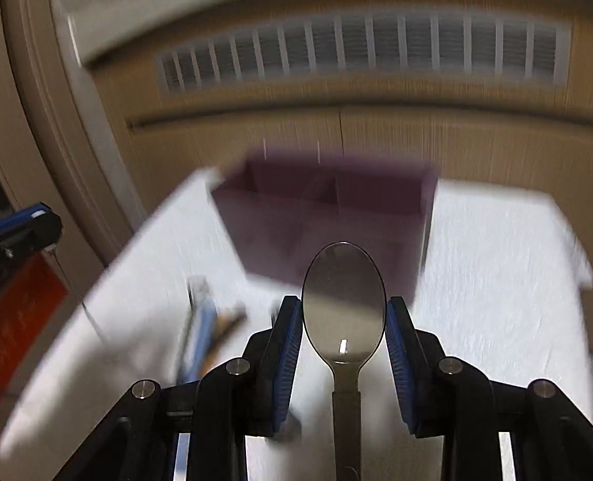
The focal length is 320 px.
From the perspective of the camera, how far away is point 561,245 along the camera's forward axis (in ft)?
0.88

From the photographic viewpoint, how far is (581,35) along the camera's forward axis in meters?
0.19

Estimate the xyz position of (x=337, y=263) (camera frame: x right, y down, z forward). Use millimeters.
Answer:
(17, 10, 131)

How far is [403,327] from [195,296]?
27.6cm

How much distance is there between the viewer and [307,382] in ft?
0.78

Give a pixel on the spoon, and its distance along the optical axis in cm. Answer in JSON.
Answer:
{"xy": [344, 300], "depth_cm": 12.6}

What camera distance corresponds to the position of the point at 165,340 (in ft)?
0.96

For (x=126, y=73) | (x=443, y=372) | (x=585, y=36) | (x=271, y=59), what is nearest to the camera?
(x=443, y=372)

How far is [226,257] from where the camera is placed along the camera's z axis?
1.206ft

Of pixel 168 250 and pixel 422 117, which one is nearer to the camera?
pixel 422 117

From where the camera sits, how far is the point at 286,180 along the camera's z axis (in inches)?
12.54

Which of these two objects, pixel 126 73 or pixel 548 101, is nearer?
pixel 548 101

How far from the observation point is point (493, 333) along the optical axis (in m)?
0.23

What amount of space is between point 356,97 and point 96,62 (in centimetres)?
53.2

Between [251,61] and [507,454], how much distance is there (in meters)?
0.50

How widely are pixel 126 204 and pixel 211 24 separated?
1.484 ft

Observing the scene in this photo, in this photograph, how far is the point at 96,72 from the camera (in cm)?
49.7

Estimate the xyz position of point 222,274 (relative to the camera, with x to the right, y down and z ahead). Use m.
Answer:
(-0.083, 0.037, 0.349)
